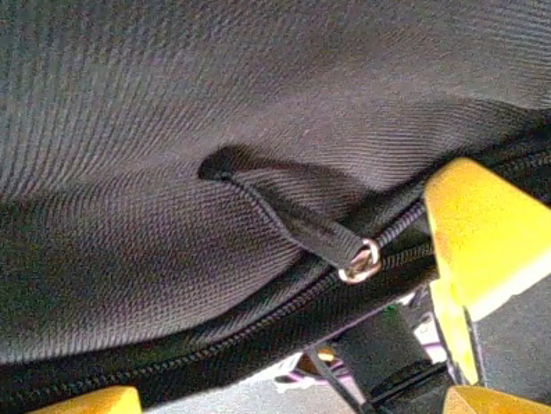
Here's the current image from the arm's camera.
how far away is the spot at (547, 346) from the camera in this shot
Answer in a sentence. From the viewpoint of this photo, the spot at (547, 346) is 0.139 meters away.
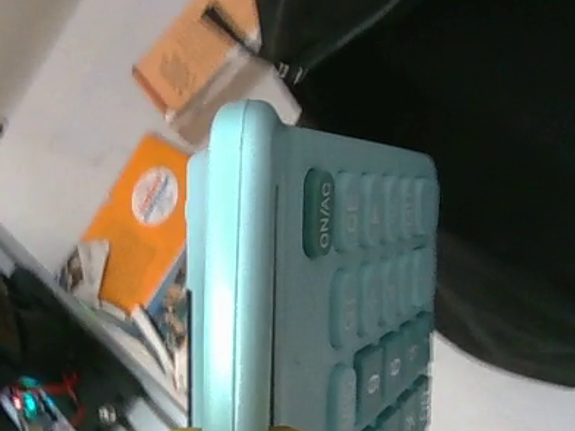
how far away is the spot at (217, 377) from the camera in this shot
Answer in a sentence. From the viewpoint of this photo, the spot at (217, 377) is 0.070 meters away.
